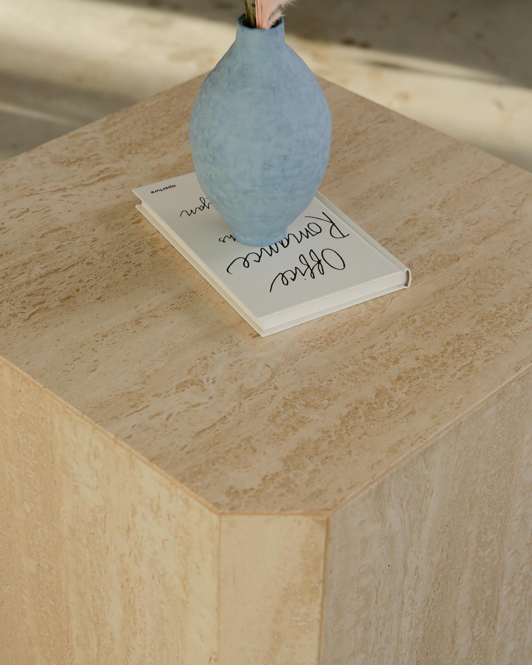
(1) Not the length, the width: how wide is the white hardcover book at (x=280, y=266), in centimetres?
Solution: 14.3 cm
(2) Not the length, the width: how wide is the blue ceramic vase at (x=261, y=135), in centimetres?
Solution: 12.6 cm
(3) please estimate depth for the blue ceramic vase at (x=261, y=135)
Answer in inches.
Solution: 45.4 in
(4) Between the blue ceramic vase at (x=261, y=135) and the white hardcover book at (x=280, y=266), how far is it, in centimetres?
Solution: 13.7 cm
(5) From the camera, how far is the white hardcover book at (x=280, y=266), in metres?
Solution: 1.227 m
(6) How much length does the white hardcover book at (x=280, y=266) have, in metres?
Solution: 0.267 m
